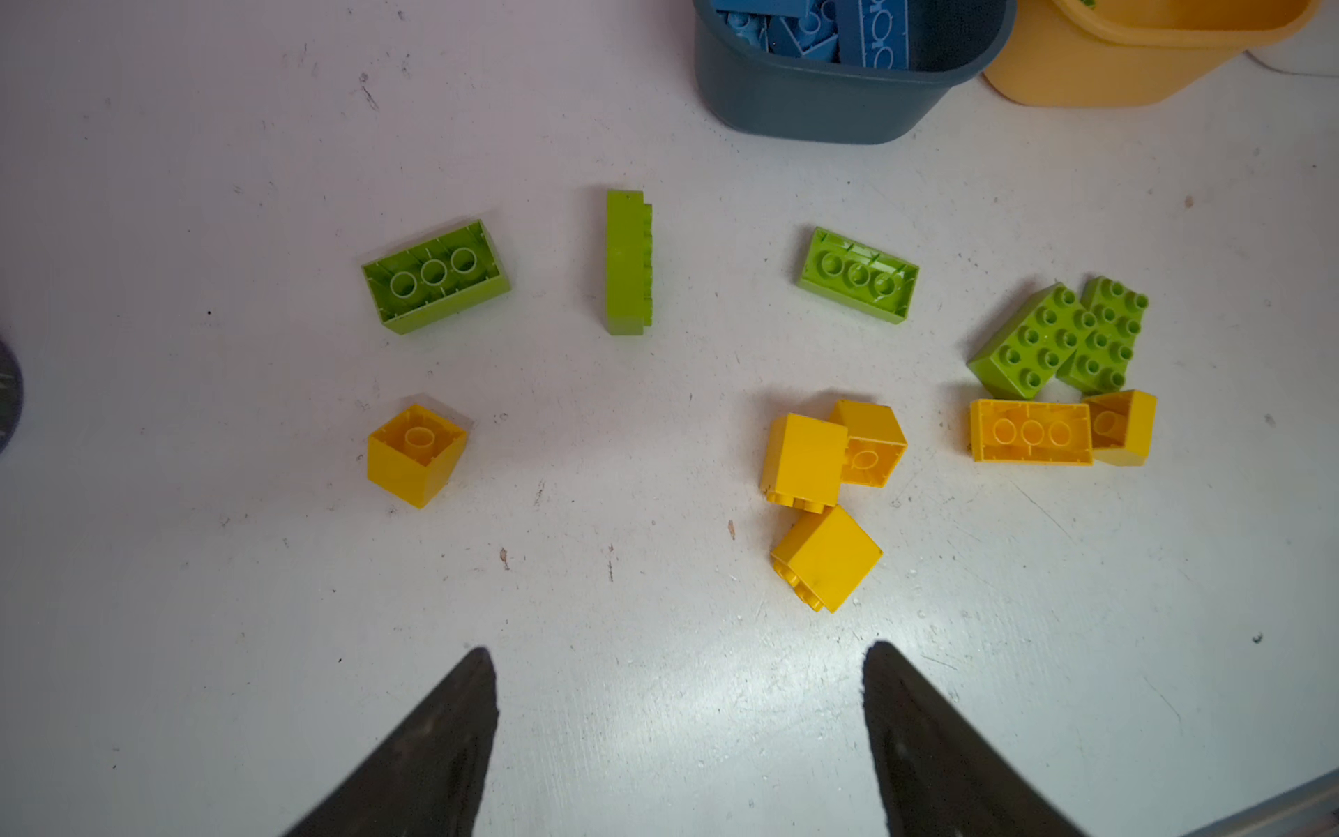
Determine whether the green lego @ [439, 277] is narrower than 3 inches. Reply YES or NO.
YES
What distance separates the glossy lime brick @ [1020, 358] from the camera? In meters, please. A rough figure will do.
0.26 meters.
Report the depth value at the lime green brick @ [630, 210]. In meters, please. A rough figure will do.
Around 0.24 meters.
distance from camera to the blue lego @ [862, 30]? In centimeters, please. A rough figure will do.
I'd say 25 centimeters.
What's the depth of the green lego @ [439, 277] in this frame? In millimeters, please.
About 254 millimeters from the camera.
